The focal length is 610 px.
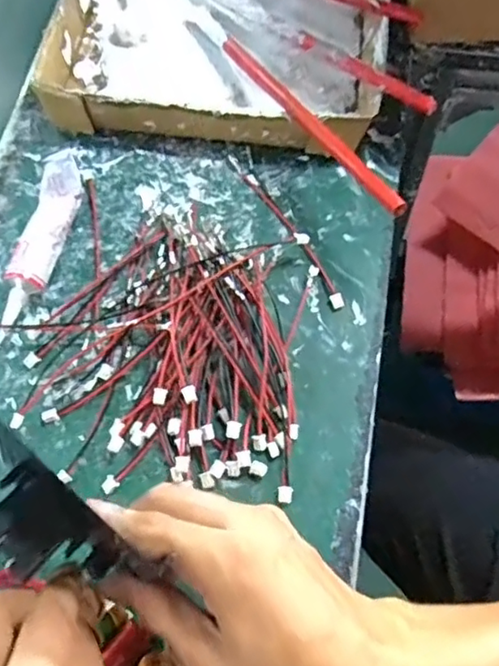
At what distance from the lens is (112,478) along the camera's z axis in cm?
34.2

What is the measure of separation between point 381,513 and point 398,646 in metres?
0.324

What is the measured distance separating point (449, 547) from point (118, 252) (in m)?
0.361

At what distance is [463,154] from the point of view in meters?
0.986

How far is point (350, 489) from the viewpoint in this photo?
342 millimetres

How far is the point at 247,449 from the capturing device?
13.42 inches

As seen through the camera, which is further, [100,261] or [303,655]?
[100,261]

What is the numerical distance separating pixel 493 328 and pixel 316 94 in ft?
1.914

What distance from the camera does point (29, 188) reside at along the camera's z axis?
1.417 ft

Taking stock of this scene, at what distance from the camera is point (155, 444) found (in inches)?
13.89

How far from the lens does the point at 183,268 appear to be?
0.379 m

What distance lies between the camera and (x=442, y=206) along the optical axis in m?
0.987

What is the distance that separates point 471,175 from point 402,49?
0.578m

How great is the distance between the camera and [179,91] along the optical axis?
46.1 cm

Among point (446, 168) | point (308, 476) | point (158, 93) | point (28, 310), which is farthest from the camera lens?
point (446, 168)

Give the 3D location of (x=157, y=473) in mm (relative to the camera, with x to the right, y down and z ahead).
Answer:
(-53, 81, 348)

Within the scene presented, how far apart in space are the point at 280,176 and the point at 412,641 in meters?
0.299

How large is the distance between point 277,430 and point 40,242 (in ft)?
0.634

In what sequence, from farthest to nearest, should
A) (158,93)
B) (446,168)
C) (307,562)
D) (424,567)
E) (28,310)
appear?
1. (446,168)
2. (424,567)
3. (158,93)
4. (28,310)
5. (307,562)

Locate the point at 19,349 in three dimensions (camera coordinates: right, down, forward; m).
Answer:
(-0.145, 0.011, 0.382)

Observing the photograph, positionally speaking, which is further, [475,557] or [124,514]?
[475,557]

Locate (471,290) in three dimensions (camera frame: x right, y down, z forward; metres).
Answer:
(0.336, -0.064, 0.928)

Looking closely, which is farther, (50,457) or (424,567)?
(424,567)
